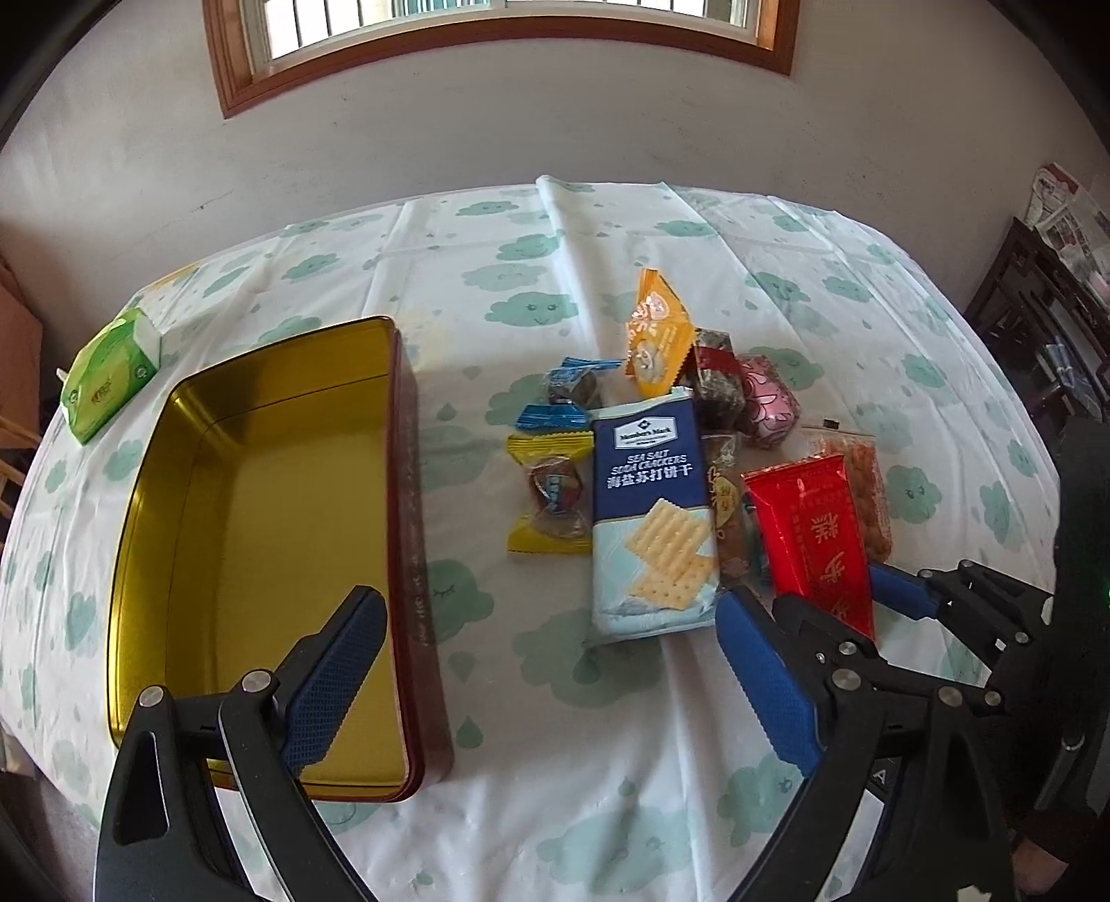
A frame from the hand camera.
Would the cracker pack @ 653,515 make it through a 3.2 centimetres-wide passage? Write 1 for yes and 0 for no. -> 0
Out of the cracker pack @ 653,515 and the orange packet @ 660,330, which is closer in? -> cracker pack
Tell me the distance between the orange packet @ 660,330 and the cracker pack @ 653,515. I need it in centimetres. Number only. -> 9.5
